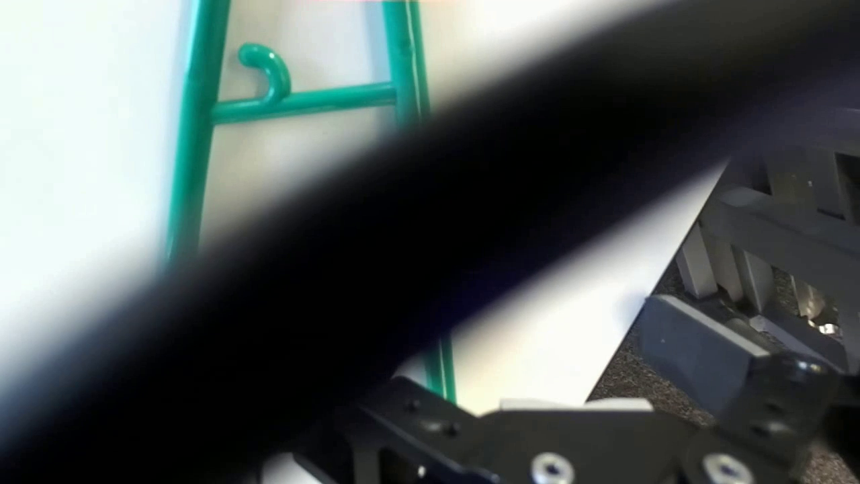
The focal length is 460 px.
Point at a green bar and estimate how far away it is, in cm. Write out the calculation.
Position in the image: (374, 95)
Edge pixels: (212, 113), (394, 93)
Span in pixels = √((394 − 212)² + (113 − 93)²) = 183 px
Real span ≈ 4.9 cm
Distance = focal length × real span ÷ span in pixels = 460 × 4.9 ÷ 183 = 12.3 cm
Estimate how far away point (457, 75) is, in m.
0.121
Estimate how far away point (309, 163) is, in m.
0.129
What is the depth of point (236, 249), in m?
0.140
